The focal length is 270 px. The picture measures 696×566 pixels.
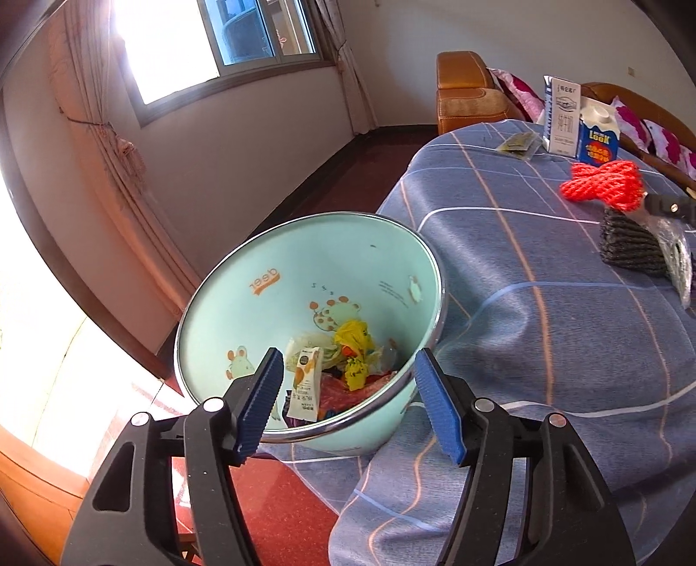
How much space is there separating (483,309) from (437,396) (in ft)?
0.317

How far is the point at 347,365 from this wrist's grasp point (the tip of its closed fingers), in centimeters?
18.1

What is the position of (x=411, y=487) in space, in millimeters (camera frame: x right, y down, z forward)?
(41, 131, 135)

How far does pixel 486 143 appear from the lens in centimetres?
32.2

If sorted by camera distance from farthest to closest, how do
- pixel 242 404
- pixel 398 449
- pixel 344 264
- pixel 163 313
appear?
pixel 163 313, pixel 344 264, pixel 398 449, pixel 242 404

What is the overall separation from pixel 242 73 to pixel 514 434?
1.682m

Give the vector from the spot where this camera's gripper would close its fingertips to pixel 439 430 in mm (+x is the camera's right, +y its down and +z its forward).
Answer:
(31, 15, -52)

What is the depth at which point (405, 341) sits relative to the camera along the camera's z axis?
31.1cm

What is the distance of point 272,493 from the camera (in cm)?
55.9

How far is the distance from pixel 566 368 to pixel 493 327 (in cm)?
5.6

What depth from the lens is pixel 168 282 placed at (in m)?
0.792

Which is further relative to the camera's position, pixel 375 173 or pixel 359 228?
pixel 375 173

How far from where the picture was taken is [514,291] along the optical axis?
0.137 meters

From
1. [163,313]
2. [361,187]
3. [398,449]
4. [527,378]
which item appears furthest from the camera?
[361,187]

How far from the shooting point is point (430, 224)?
0.215 m

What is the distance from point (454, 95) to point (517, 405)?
129.2 cm

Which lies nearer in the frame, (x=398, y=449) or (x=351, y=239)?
(x=398, y=449)

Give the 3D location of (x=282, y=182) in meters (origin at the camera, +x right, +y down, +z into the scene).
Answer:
(-0.395, -0.629, 1.508)

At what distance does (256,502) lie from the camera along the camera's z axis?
54.1 cm

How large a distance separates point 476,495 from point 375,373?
281mm

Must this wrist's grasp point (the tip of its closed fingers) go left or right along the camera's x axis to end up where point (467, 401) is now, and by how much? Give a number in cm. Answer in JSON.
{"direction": "right", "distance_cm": 3.9}

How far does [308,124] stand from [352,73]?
825 millimetres

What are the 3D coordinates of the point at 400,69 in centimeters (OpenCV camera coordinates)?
(47.6, -197.8, 182.7)

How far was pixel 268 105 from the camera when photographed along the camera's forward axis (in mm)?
1243

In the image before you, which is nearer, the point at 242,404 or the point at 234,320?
the point at 242,404

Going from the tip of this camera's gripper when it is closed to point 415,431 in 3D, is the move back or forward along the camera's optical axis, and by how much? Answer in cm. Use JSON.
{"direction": "forward", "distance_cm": 4.2}

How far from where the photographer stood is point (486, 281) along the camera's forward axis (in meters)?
0.157
